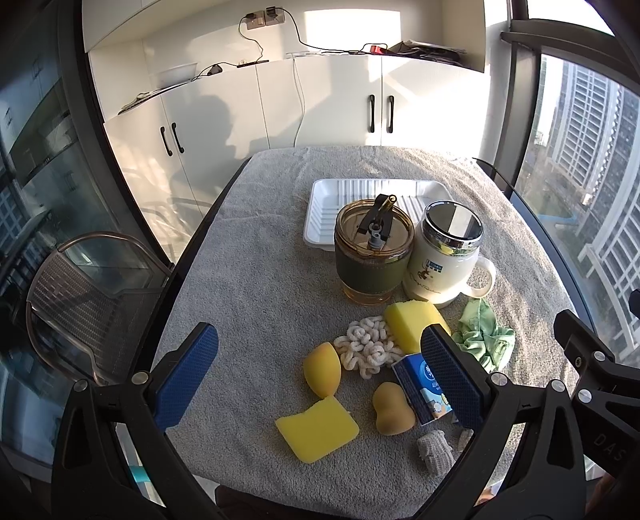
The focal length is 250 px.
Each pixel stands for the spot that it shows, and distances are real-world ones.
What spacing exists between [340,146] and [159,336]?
0.667 metres

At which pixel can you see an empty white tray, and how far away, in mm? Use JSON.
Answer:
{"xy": [353, 191], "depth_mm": 486}

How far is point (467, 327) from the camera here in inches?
9.63

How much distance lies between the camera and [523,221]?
40.7 centimetres

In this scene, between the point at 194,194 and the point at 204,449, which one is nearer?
the point at 204,449

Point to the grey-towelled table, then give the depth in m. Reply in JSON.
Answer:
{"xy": [256, 280], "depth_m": 0.354}

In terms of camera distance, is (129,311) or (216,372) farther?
(129,311)

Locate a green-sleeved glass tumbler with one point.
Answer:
(372, 256)

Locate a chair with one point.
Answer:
[80, 295]

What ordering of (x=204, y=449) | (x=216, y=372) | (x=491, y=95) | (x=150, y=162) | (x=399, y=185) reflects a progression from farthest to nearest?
(x=150, y=162) → (x=491, y=95) → (x=399, y=185) → (x=216, y=372) → (x=204, y=449)

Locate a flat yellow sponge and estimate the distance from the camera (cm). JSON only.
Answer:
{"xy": [316, 430], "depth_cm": 18.9}

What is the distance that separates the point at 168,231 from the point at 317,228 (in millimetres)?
1064

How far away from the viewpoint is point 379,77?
586 millimetres

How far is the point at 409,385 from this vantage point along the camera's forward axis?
204 millimetres

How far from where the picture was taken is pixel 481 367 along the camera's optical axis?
6.9cm

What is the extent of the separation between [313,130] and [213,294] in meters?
0.627

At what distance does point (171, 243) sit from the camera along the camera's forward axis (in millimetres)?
1191

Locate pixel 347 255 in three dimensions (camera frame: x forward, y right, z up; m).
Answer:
(0.253, 0.030, 0.002)

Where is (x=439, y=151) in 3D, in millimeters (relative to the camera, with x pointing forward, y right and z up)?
(649, 377, 324)

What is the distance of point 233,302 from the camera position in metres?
0.332

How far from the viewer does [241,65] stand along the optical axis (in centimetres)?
61.1

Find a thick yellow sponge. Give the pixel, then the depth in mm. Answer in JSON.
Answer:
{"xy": [412, 321], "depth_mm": 241}

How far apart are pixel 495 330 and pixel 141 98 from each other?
4.014ft
